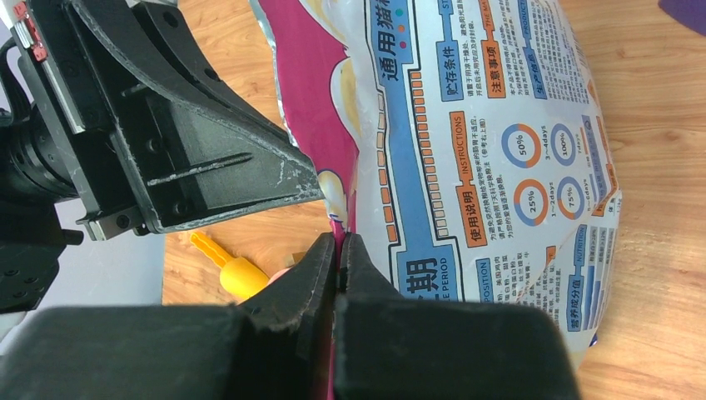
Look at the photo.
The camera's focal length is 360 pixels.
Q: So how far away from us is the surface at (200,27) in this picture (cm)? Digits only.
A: 72.9
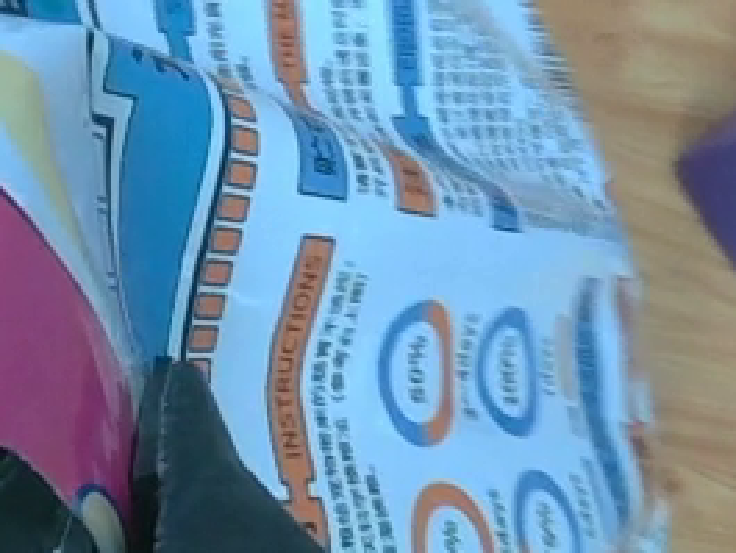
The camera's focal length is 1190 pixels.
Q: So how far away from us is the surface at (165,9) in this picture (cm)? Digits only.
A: 17.1
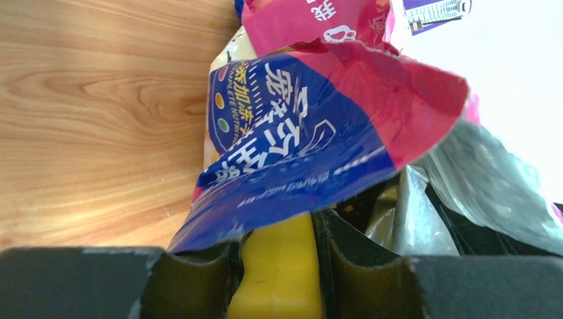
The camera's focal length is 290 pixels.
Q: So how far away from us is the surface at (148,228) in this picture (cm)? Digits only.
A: 25.1
